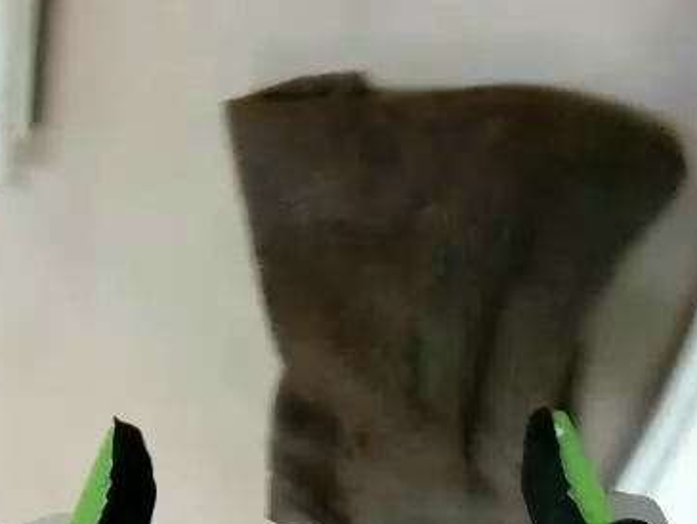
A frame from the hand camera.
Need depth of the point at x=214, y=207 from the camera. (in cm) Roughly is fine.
26 centimeters
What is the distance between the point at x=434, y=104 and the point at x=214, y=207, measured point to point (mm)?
101 millimeters
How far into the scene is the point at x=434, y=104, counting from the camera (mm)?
206 millimeters
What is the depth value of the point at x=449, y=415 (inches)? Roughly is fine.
9 inches
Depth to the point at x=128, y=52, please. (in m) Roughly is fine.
0.26 meters
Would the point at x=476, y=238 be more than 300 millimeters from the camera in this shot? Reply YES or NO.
NO
